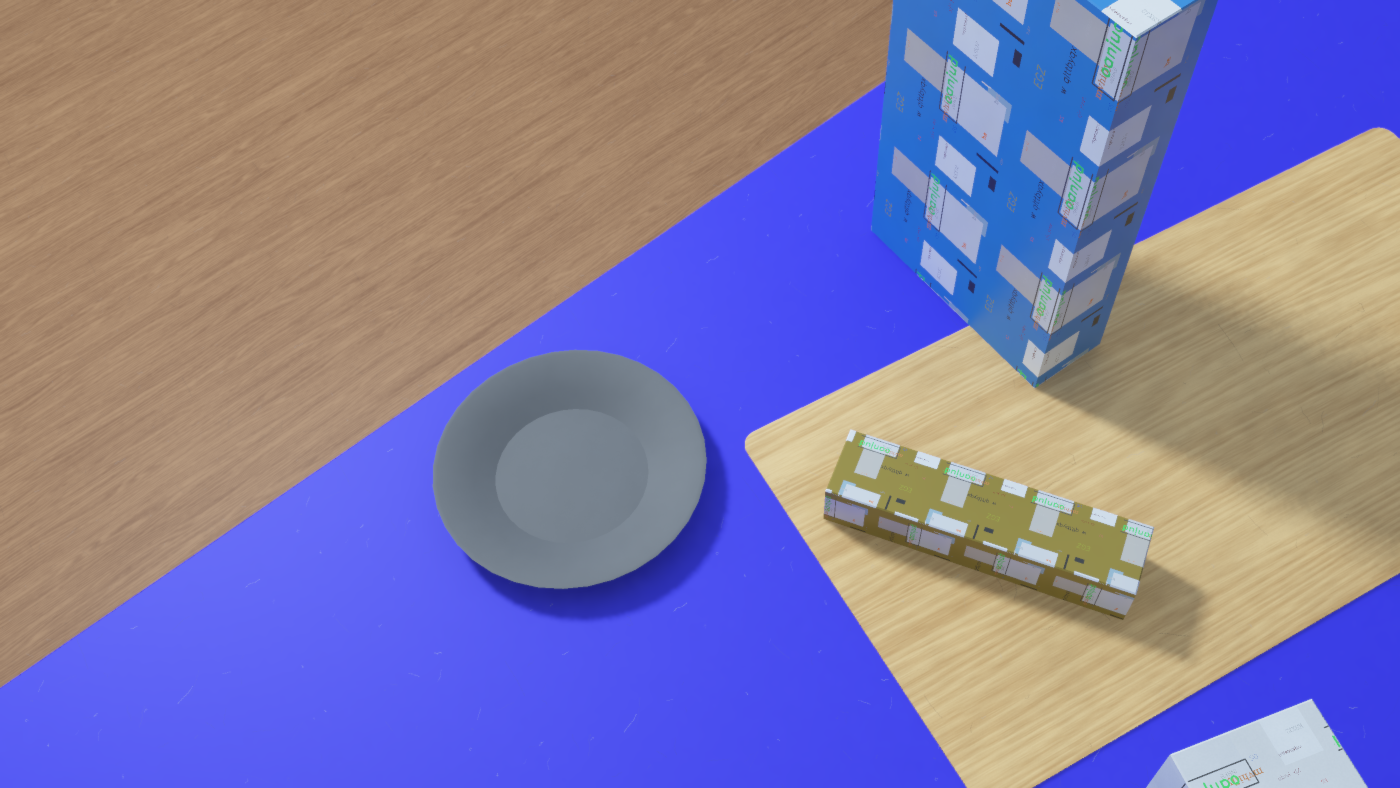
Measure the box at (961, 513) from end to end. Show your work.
Actual size ≈ 19.3 cm
Edge pixels: (833, 471), (1141, 574)
Size in pixels = √((1141 - 833)² + (574 - 471)²) = 325 px
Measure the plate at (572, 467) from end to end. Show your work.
Actual size ≈ 17.6 cm
Edge pixels: (436, 502), (702, 435)
Size in pixels = √((702 - 436)² + (502 - 435)²) = 274 px
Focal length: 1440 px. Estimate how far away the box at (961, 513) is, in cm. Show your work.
Depth = focal length · actual size / size in pixels = 1440 · 19.3 / 325 = 85.5 cm
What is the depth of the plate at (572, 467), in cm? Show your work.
Depth = focal length · actual size / size in pixels = 1440 · 17.6 / 274 = 92.5 cm
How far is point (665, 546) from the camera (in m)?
0.895
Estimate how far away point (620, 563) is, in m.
0.892
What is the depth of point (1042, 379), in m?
0.963
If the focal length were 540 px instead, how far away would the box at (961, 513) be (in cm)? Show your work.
Depth = focal length · actual size / size in pixels = 540 · 19.3 / 325 = 32.1 cm
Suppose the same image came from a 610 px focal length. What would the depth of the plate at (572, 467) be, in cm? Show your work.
Depth = focal length · actual size / size in pixels = 610 · 17.6 / 274 = 39.2 cm
